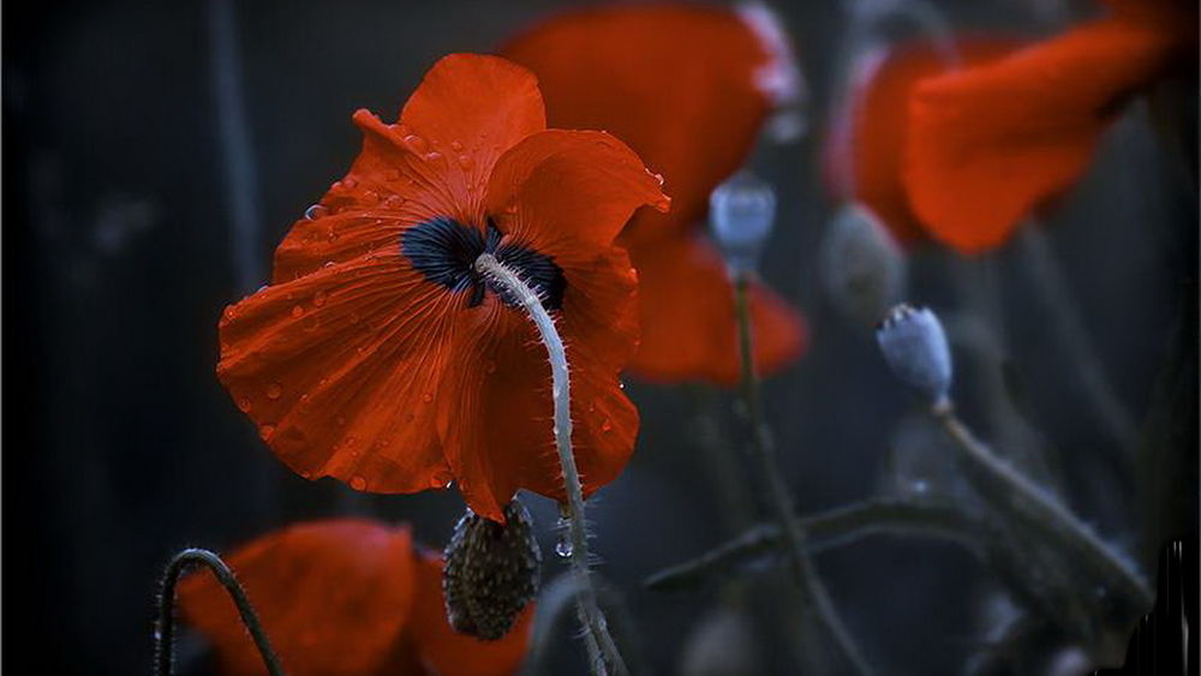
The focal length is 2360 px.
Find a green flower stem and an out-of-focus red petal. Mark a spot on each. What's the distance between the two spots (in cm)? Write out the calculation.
Green flower stem: at (1039, 509), depth ≈ 40.0 cm
Out-of-focus red petal: at (1022, 126), depth ≈ 41.7 cm
Gap across the image ≈ 6.6 cm
Depth gap = 41.7 - 40.0 = 1.7 cm
Distance = sqrt(gap across the image^2 + depth gap^2) = sqrt(6.6^2 + 1.7^2) = 6.8 cm
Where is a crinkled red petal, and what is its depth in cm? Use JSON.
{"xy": [705, 317], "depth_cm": 43.2}
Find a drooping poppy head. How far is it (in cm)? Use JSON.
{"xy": [423, 310], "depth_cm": 35.1}
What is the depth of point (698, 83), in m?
0.445
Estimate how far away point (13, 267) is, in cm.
41.8
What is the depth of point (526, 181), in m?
0.343
